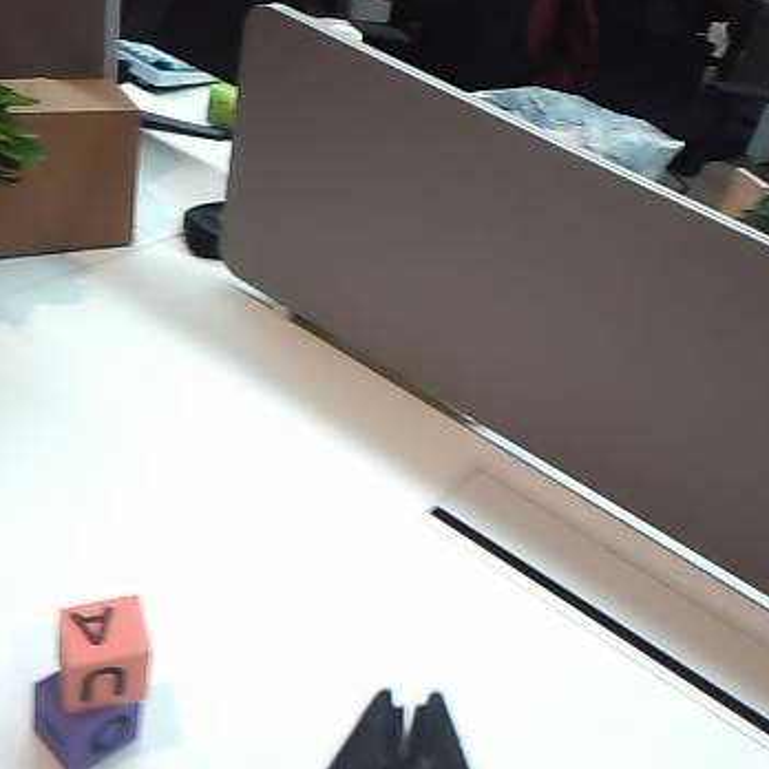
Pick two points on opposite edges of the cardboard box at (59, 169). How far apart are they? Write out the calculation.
Physical size ≈ 18.9 cm
Opposite edges: (55, 250), (65, 80)
Apparent size = √((65 - 55)² + (250 - 80)²) = 170 px
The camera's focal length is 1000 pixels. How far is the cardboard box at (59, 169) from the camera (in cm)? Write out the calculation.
Depth = focal length · physical size / apparent size = 1000 · 18.9 / 170 = 111.2 cm
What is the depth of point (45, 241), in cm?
114.1
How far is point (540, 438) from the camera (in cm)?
102.6
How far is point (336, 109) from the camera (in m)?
1.01
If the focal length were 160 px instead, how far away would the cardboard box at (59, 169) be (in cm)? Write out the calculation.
Depth = focal length · physical size / apparent size = 160 · 18.9 / 170 = 17.8 cm
